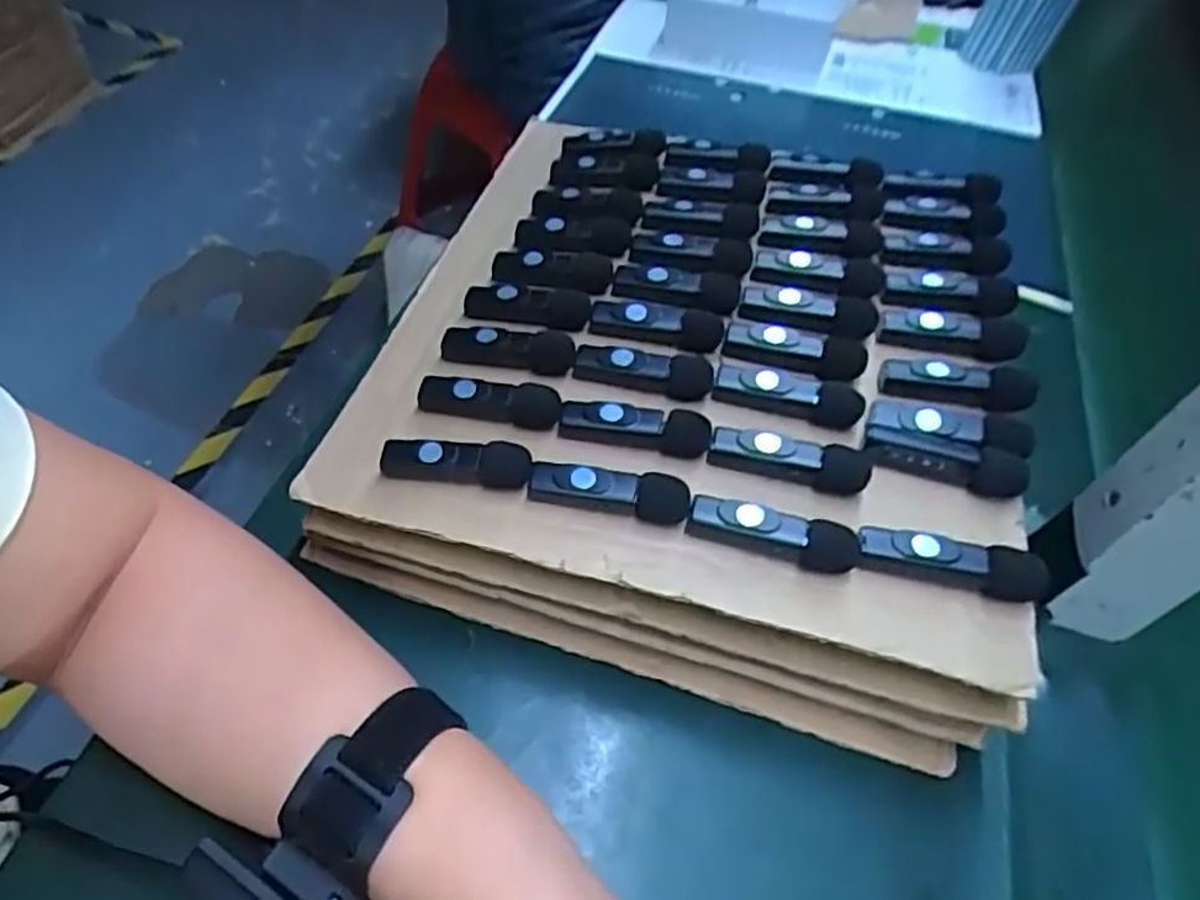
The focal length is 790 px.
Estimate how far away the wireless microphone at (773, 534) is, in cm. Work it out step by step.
Edges: (688, 514), (859, 555)
Actual size parallel to the image plane ≈ 6.9 cm
Apparent size = √((859 − 688)² + (555 − 514)²) = 176 px
Depth = focal length × actual size ÷ apparent size = 790 × 6.9 ÷ 176 = 31.0 cm
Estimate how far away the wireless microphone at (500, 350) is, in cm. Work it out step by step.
Edges: (441, 344), (576, 355)
Actual size parallel to the image plane ≈ 6.6 cm
Apparent size = √((576 − 441)² + (355 − 344)²) = 135 px
Depth = focal length × actual size ÷ apparent size = 790 × 6.6 ÷ 135 = 38.6 cm
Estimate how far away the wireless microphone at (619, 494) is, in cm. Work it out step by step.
Edges: (531, 474), (691, 506)
Actual size parallel to the image plane ≈ 6.6 cm
Apparent size = √((691 − 531)² + (506 − 474)²) = 163 px
Depth = focal length × actual size ÷ apparent size = 790 × 6.6 ÷ 163 = 32.0 cm
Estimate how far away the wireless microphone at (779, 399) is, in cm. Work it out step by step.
Edges: (715, 378), (864, 411)
Actual size parallel to the image plane ≈ 6.8 cm
Apparent size = √((864 − 715)² + (411 − 378)²) = 153 px
Depth = focal length × actual size ÷ apparent size = 790 × 6.8 ÷ 153 = 35.1 cm
